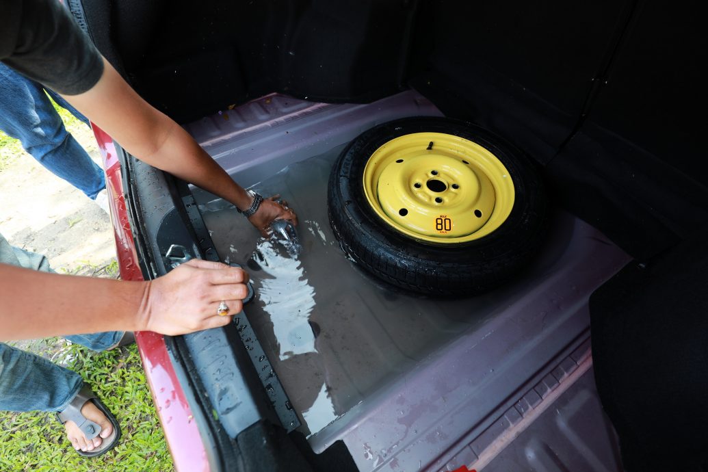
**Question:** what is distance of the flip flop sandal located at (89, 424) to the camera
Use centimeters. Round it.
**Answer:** 138

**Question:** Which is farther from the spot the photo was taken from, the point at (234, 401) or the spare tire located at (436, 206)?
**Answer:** spare tire located at (436, 206)

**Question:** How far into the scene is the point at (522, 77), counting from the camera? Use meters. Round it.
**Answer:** 1.36

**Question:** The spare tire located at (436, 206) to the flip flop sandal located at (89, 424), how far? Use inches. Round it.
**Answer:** 46

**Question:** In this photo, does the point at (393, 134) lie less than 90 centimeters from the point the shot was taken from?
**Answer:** No

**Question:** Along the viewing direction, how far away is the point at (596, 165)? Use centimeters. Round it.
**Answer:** 126

